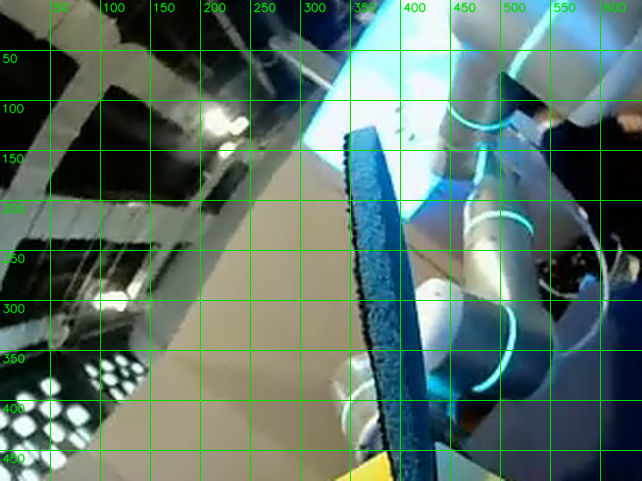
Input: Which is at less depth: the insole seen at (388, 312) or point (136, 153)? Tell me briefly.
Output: Should be the insole seen at (388, 312).
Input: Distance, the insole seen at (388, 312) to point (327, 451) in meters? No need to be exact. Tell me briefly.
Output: Approximately 2.8 meters.
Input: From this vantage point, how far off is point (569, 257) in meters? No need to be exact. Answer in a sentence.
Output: The depth is 1.6 meters.
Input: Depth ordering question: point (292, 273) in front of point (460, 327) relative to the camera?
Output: no
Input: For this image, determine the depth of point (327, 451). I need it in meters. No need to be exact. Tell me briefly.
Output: Around 2.6 meters.
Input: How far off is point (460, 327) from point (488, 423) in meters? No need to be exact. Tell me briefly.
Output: Approximately 0.7 meters.
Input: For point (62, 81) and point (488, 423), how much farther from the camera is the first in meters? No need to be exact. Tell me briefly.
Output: Estimated 2.7 meters.
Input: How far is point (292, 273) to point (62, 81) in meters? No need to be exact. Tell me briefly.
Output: 3.0 meters or so.
